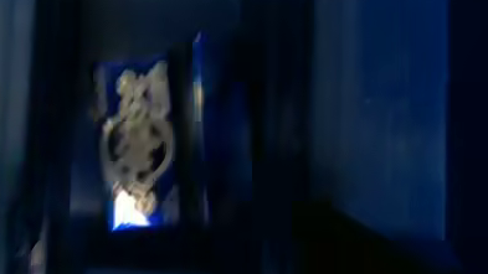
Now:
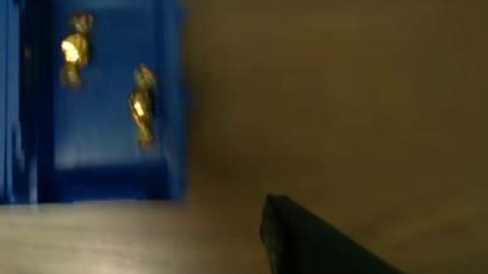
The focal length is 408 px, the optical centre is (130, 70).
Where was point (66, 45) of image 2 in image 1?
hidden
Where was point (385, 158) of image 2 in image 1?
out of view
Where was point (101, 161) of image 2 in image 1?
hidden
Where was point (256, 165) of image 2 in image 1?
out of view
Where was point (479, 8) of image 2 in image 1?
out of view
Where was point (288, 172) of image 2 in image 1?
out of view
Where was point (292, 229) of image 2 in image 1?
on the gripper
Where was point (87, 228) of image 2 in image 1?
out of view
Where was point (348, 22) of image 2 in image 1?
out of view
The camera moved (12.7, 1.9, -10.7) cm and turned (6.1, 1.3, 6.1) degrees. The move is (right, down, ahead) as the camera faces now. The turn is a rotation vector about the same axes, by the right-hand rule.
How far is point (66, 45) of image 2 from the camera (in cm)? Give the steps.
Same point in image 1: hidden, so can't triangulate
Depth ~ 29.4 cm
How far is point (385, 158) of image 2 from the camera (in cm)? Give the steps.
Same point in image 1: out of view, so can't triangulate
Depth ~ 30.0 cm
